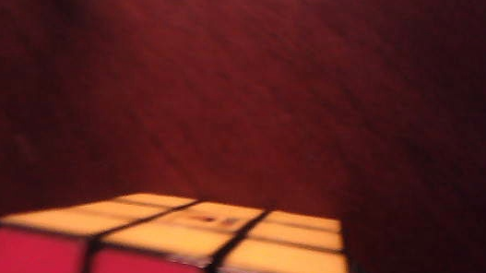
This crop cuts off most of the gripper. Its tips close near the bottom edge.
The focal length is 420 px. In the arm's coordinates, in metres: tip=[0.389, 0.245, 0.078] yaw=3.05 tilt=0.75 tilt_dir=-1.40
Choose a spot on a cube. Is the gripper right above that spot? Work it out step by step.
Cube: at (172, 266)
Where the gripper would land: (183, 270)
Offset right in the image ≈ 0.011 m (measured in the arm's xy plane; from this camera angle, the point appears left of the landing spot)
Offset up in the image ≈ 0.008 m
Image right, in the arm's axes = (cos(yaw), sin(yaw)) = (cos(3.05), sin(3.05)) = (-0.996, 0.091)
Image up, in the arm's axes = (-sin(yaw), cos(yaw)) = (-0.091, -0.996)
Move = offset right × image right + offset up × image up = 0.011 × (-0.996, 0.091) + 0.008 × (-0.091, -0.996) = (-0.012, -0.007) m
Goal = tip + move = (0.389, 0.245) + (-0.012, -0.007) = (0.377, 0.238) m
Length of the move = √((-0.012)² + (-0.007)²) = 0.014 m
Lined up (within 0.02 m)? 0.014 < 0.02, so yes
